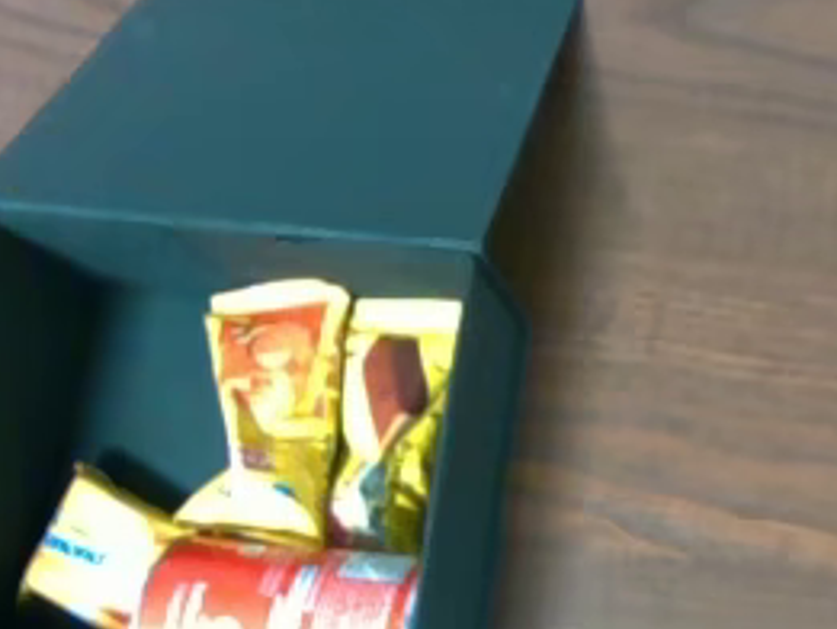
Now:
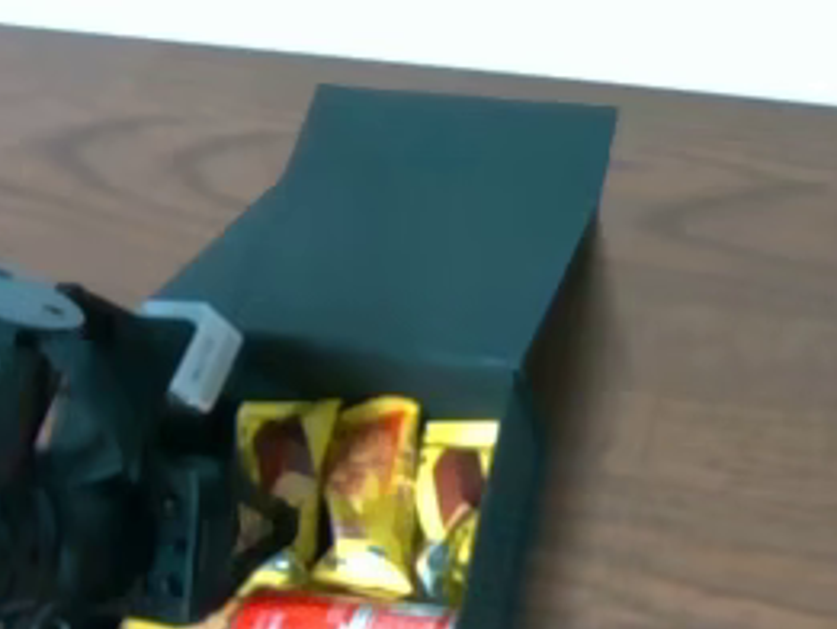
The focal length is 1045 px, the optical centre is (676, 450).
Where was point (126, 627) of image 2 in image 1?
[32, 573]
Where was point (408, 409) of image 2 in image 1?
[333, 298]
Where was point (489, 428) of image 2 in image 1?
[444, 310]
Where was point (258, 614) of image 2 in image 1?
[175, 582]
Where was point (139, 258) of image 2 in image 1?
out of view
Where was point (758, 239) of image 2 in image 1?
[793, 32]
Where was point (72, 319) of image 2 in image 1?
moved
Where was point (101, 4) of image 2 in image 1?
out of view
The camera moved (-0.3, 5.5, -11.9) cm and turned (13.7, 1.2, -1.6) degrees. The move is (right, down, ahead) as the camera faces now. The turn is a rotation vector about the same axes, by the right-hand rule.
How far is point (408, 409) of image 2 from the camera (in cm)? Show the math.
Match in image 1: (333, 298)
Lens distortion: small
Corrected for the turn = (333, 298) rotated by (-13.7, -1.2, 1.6) degrees = (312, 539)
Disparity in y = 539 - 409 = 130 px
Pixels from centre = 539 - 450 = 89 px
Depth = (focal length × move down - pixels from centre × move ahead) / disparity = (1045 × 5.5 - 89 × (-11.9)) / 130 = (5747.5 - (-1059.1)) / 130 = 6806.6 / 130 = 52.4 cm
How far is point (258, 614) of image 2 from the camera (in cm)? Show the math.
Match in image 1: (175, 582)
Lens distortion: small
Corrected for the turn = (175, 582) rotated by (-13.7, -1.2, 1.6) degrees = (109, 836)
Disparity in y = 836 - 614 = 222 px
Pixels from centre = 836 - 450 = 386 px
Depth = (focal length × move down - pixels from centre × move ahead) / disparity = (1045 × 5.5 - 386 × (-11.9)) / 222 = (5747.5 - (-4593.4)) / 222 = 10340.9 / 222 = 46.6 cm
